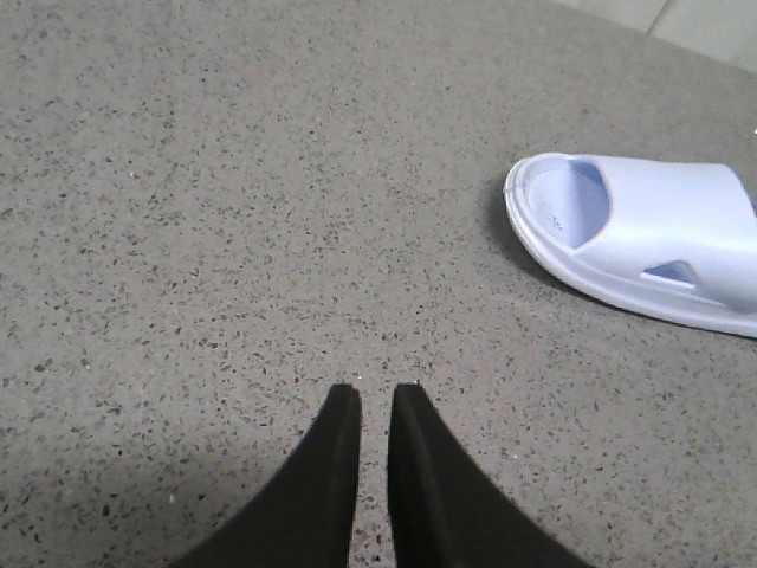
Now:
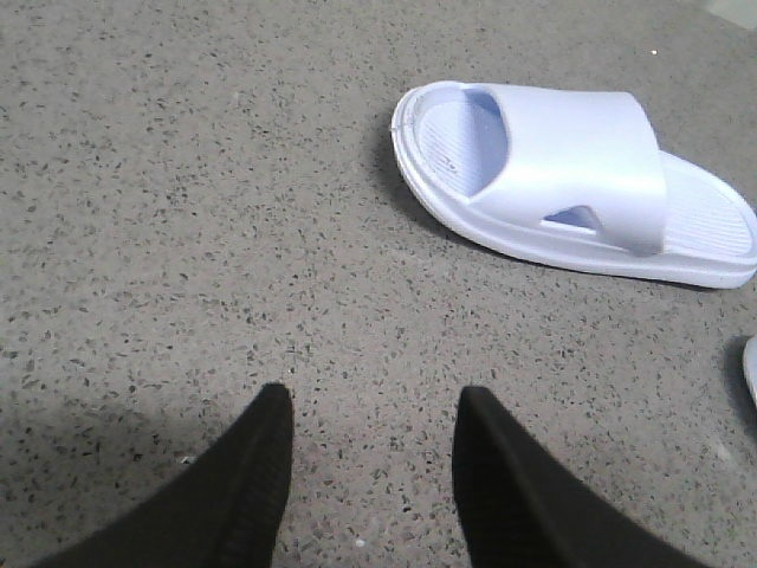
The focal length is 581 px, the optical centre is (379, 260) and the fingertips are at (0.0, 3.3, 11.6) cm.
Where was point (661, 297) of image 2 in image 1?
out of view
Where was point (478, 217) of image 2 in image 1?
[582, 267]
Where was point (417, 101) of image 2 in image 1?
[527, 169]
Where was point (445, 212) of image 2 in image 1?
[551, 261]
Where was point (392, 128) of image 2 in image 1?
[504, 190]
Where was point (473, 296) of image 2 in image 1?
[577, 337]
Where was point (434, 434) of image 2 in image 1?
[541, 451]
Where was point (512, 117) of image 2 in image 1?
[614, 183]
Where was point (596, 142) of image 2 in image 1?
[693, 206]
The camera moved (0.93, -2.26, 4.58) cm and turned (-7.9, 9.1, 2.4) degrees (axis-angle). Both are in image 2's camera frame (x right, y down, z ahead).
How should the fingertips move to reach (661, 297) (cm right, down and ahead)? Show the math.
Match in image 1: out of view, so can't triangulate
Depth by eye ≈ 32.1 cm
Right of the camera ≈ 15.4 cm
Down from the camera ≈ 2.0 cm
Offset = (right, down, depth) - fingertips = (15.4, 2.0, 32.1) - (0.0, 3.3, 11.6) = (15.4, -1.3, 20.5) cm
Between the fingers? no
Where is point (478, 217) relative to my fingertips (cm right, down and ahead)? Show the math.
Match in image 1: (582, 267)
Lens distortion: small
Corrected for the turn = (582, 267) rotated by (7.9, -9.1, -2.4) degrees = (483, 181)
Disparity in y = 181 - 217 = -36 px
Pixels from centre = 181 - 260 = -79 px
Depth = (focal length · move down - pixels from centre · move ahead) / disparity = (581 · (-2.26) - (-79) · 4.58) / (-36) = (-1313.06 - (-361.82)) / (-36) = -951.24 / (-36) = 26.4 cm
Right of the camera = (x - centre x) · depth / focal length = (478 - 379) · 26.4 / 581 = 4.5 cm
Down from the camera = (y - centre y) · depth / focal length = (217 - 260) · 26.4 / 581 = -2.0 cm
Offset = (right, down, depth) - fingertips = (4.5, -2.0, 26.4) - (0.0, 3.3, 11.6) = (4.5, -5.3, 14.8) cm
Between the fingers? no
